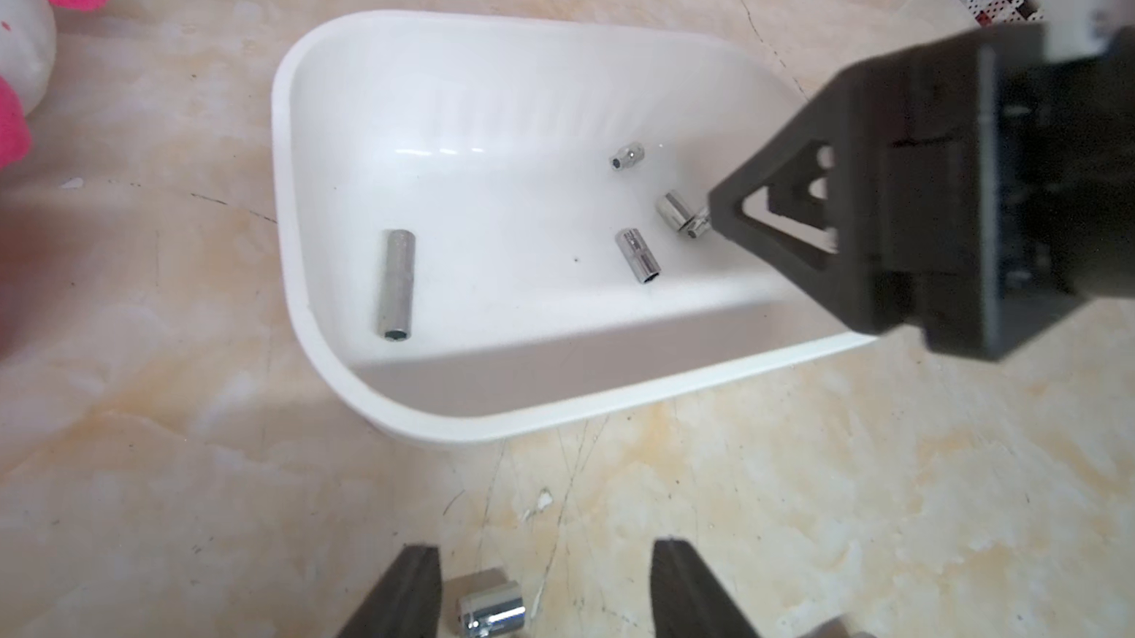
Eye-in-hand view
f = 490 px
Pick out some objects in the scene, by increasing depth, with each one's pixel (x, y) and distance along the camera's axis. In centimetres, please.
silver metal socket: [395, 309]; 19.8 cm
silver metal socket: [646, 268]; 25.3 cm
white plastic tray: [528, 163]; 26.5 cm

